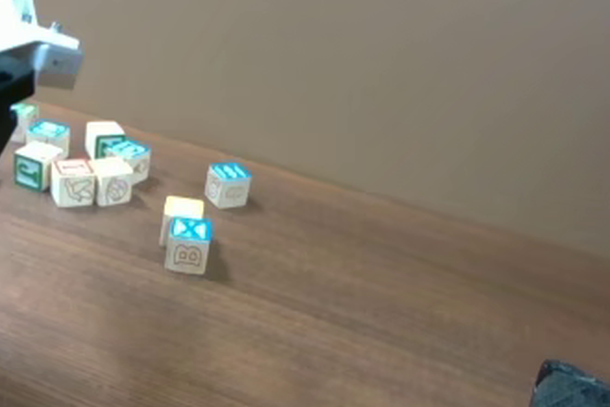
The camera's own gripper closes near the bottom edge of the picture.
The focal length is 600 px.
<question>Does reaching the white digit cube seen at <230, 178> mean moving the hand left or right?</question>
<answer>Left, as far as I can tell.</answer>
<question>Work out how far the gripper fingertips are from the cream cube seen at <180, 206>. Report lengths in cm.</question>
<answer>Around 38.2 centimeters to the cream cube seen at <180, 206>.</answer>
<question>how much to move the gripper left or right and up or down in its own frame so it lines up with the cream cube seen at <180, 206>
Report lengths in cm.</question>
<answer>To line the gripper up with the cream cube seen at <180, 206> in its own frame, it should move 5.1 centimeters to the left and 15.2 centimeters down.</answer>
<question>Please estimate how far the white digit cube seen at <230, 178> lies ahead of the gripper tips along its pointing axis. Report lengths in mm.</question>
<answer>The white digit cube seen at <230, 178> is 417 millimeters ahead.</answer>
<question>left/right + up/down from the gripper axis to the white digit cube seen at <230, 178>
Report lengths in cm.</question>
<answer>To line the gripper up with the white digit cube seen at <230, 178> in its own frame, it should move 1.4 centimeters to the left and 16.2 centimeters down.</answer>
